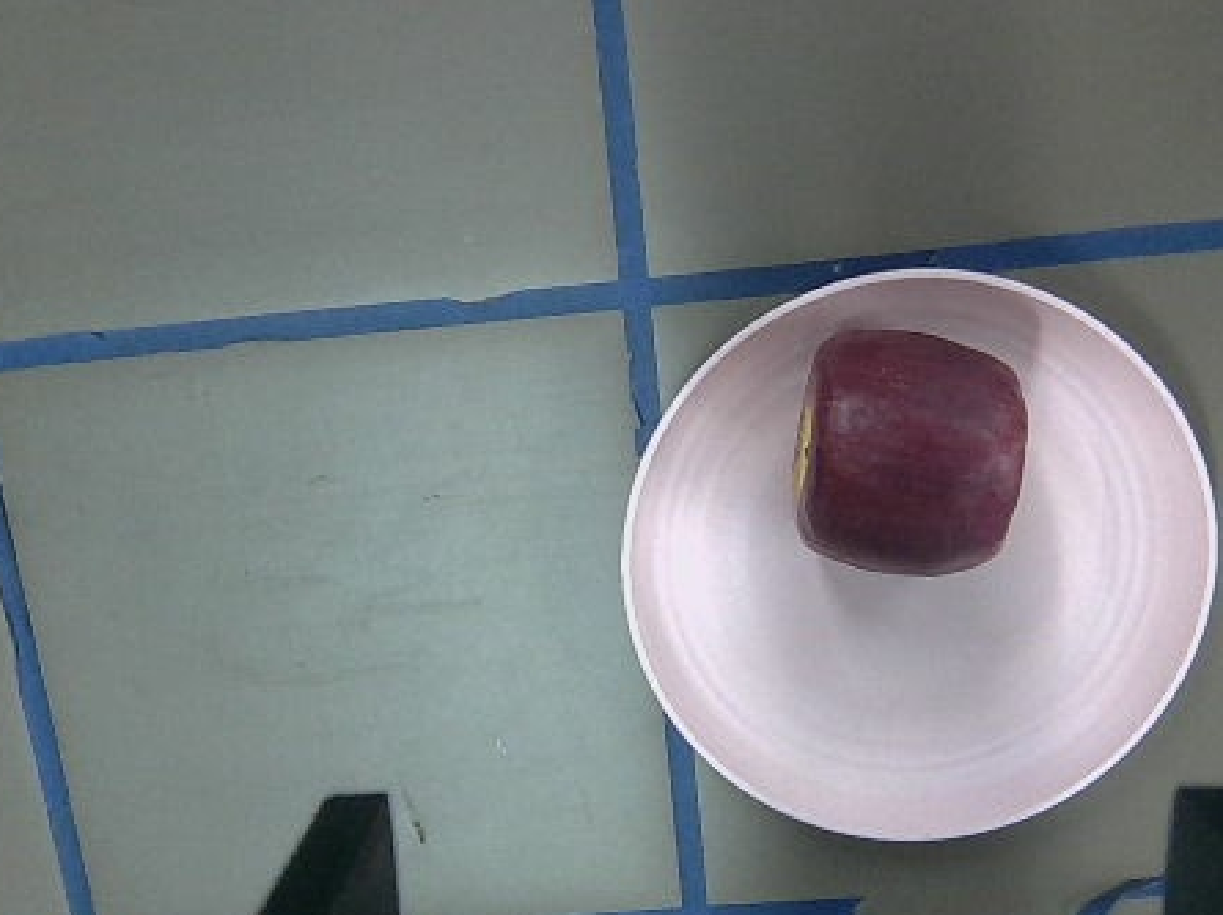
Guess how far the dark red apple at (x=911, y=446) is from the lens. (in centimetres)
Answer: 37.0 centimetres.
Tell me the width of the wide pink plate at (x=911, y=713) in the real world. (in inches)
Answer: 7.8 inches.
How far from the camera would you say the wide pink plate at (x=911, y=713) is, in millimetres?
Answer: 463 millimetres.
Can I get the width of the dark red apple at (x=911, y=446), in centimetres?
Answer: 6.5 centimetres.
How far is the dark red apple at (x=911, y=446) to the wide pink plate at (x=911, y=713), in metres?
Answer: 0.131 metres.
